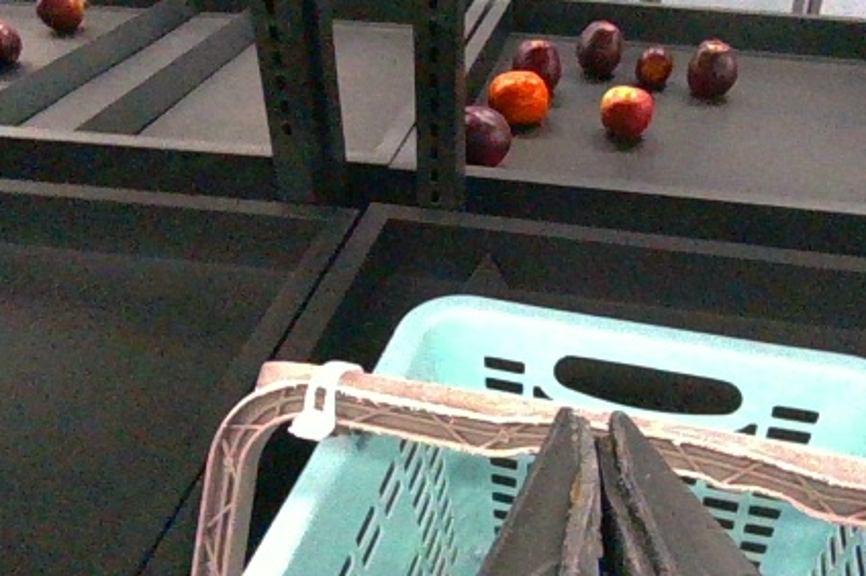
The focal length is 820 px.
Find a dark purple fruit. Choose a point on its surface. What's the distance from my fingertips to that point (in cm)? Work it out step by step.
Where the fingertips would meet: at (598, 409), depth ≈ 10.2 cm
Dark purple fruit: at (601, 37), depth ≈ 139.7 cm
Forward = object depth - fingertip depth = 139.7 - 10.2 = 129.5 cm
Right of the fingertips ≈ 13.7 cm
Down from the fingertips ≈ -40.2 cm
Distance = √(forward² + right² + down²) = √(129.5² + 13.7² + (-40.2)²) = 136.3 cm
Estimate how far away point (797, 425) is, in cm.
45.1
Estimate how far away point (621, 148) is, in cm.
116.6
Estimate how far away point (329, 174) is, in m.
0.855
